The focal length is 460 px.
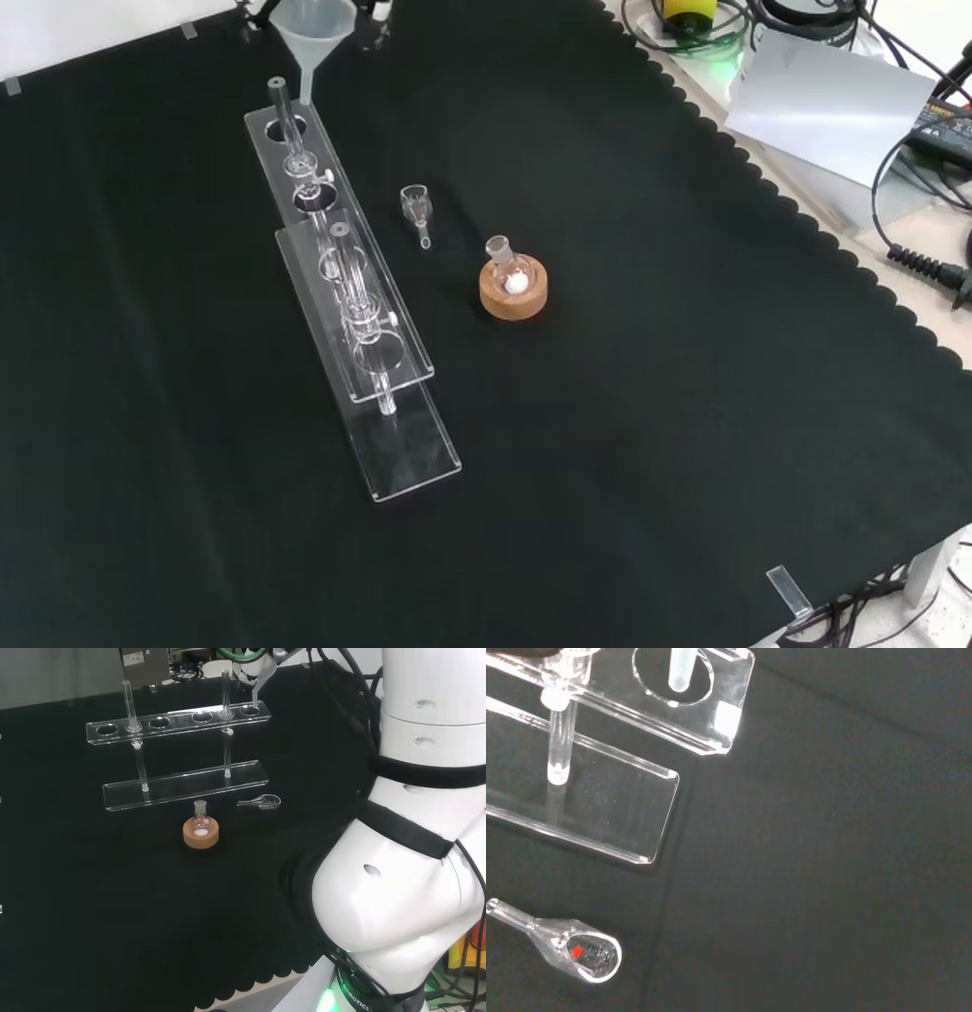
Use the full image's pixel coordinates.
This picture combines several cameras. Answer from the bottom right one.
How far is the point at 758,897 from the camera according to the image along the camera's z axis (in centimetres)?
44.2

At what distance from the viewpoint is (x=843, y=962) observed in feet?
1.487

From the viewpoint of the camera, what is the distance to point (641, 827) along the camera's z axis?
0.421 meters

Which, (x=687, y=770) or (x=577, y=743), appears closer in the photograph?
(x=577, y=743)

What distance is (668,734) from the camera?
0.818ft

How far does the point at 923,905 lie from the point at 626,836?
33.2cm

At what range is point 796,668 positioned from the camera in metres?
0.568

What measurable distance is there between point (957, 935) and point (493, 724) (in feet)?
1.689

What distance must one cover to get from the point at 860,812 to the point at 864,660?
228 millimetres

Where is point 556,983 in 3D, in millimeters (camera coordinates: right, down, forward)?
(-132, 116, 353)

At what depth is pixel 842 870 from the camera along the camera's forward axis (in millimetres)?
491

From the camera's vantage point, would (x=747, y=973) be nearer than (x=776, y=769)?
Yes

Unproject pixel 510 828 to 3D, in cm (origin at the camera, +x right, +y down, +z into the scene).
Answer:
(-17.8, -0.2, 37.9)

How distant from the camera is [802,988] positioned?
42.7 cm

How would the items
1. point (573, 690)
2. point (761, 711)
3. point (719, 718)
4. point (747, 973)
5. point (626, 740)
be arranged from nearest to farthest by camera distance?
point (573, 690) → point (719, 718) → point (747, 973) → point (626, 740) → point (761, 711)

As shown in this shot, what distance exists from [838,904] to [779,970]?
97 mm

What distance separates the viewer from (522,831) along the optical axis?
38.2cm
